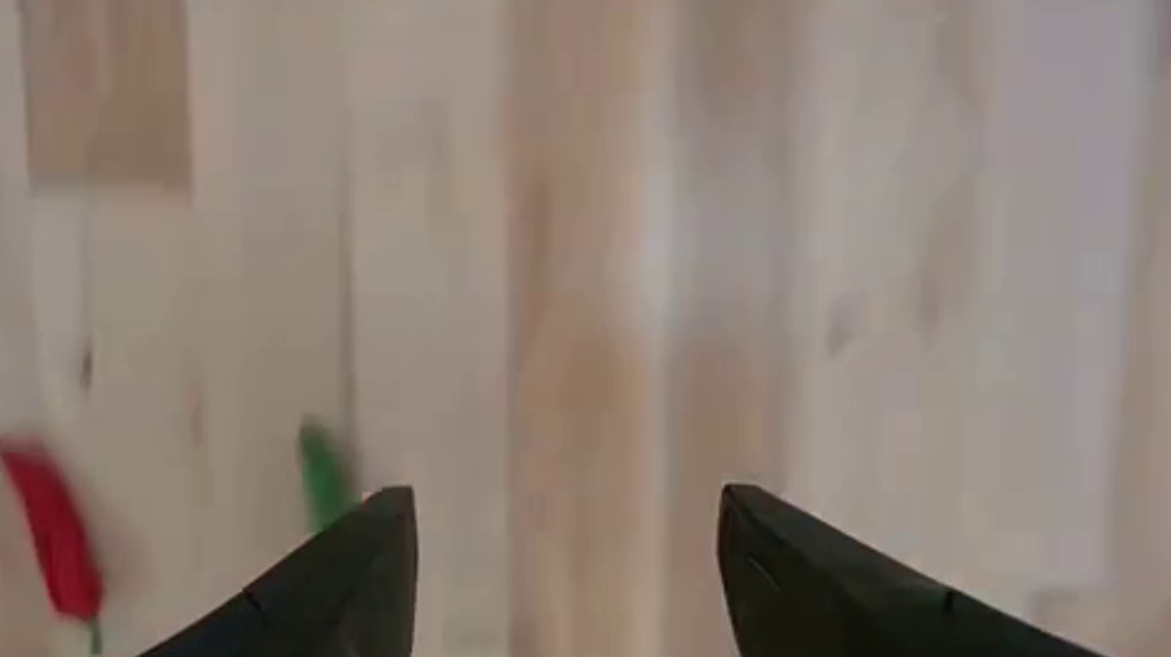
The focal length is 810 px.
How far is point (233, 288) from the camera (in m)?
0.228
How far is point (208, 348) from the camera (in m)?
0.230
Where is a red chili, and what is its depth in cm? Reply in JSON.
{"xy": [36, 473], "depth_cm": 22.8}
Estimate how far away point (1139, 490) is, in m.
0.234
